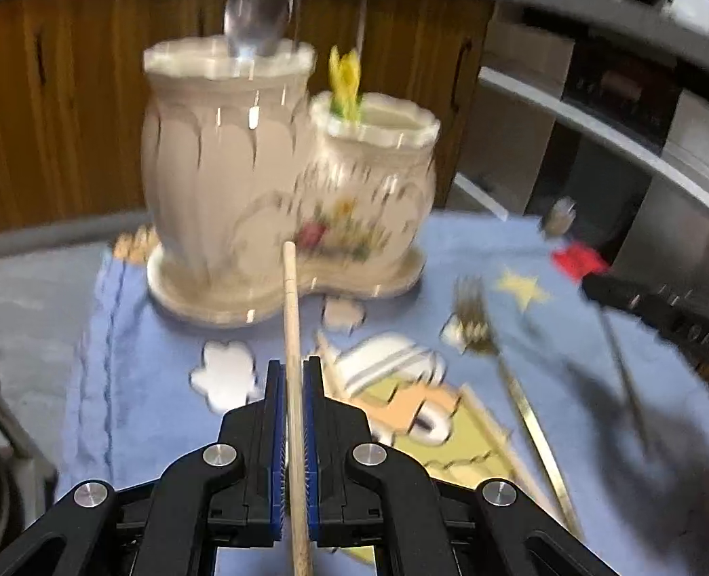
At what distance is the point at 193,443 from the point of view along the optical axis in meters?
0.179

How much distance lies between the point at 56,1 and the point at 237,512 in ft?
3.513

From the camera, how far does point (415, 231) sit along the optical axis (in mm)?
247

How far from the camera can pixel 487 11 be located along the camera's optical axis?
61.3 cm

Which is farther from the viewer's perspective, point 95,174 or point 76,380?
point 95,174

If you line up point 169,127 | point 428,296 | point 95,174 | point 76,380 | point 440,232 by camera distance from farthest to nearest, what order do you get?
point 95,174
point 440,232
point 428,296
point 76,380
point 169,127

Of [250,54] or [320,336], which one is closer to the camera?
[250,54]

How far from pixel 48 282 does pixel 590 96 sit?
1255 millimetres

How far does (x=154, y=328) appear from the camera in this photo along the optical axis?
224 mm

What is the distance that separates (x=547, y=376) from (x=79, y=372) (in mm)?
287

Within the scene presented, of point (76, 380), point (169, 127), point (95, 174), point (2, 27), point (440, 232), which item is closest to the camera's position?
point (169, 127)

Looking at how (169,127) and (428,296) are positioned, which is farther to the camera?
(428,296)

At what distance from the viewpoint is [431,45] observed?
0.773 metres

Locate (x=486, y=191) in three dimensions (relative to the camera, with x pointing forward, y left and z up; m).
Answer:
(0.751, -0.254, 0.178)

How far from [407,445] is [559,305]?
0.192 m

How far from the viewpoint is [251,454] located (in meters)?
0.079

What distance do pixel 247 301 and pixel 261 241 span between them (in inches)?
1.71

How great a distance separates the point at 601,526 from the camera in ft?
0.562

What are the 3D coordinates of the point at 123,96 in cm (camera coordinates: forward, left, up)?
(82.9, 55.4, 47.2)

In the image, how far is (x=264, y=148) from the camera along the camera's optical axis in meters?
0.172

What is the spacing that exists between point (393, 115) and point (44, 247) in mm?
1169

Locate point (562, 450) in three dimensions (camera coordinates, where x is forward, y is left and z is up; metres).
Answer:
(0.209, -0.124, -0.094)

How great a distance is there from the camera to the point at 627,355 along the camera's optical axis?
280mm
